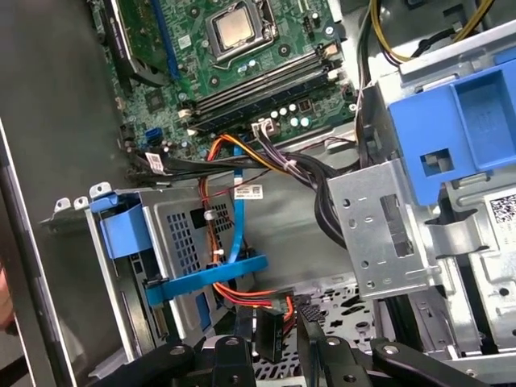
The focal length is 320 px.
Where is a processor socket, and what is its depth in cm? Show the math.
Pixel: (243, 27)
Edge pixels: (209, 40), (272, 15)
Size in the image = √((272 − 209)² + (40 − 15)²) = 68 px
Physical size ≈ 6.6 cm
Depth = focal length × physical size ÷ size in the image = 320 × 6.6 ÷ 68 = 31.1 cm
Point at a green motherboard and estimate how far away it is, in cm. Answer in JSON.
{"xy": [260, 36], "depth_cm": 30.2}
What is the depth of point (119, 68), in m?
0.352
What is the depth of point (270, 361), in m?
0.154
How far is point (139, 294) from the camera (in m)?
0.205
